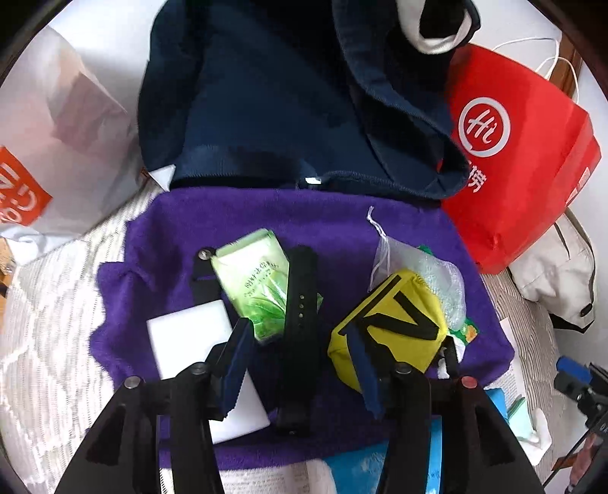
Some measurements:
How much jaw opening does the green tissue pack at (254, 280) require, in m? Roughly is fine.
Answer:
0.05 meters
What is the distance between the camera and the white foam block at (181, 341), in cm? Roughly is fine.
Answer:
12 centimeters
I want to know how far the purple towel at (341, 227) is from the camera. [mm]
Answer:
233 millimeters
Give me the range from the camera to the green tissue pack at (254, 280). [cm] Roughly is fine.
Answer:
16 centimeters
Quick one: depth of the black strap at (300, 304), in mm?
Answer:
152 millimeters
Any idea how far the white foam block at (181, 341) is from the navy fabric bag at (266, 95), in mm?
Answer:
243 millimeters
